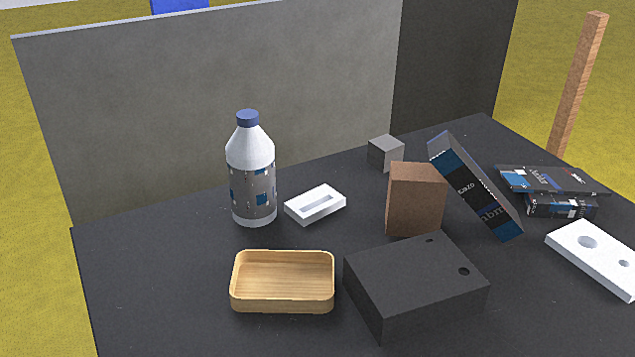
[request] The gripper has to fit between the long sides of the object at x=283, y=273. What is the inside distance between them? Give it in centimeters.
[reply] ~8 cm
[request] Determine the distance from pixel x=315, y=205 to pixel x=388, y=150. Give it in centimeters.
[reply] ~16 cm
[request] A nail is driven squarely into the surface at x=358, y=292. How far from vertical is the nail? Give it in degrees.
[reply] ~90°
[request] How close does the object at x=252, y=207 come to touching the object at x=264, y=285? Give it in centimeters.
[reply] ~7 cm
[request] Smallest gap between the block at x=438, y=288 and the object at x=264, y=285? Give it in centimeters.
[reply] ~1 cm
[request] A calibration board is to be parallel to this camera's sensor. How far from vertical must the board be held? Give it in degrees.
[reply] ~35°
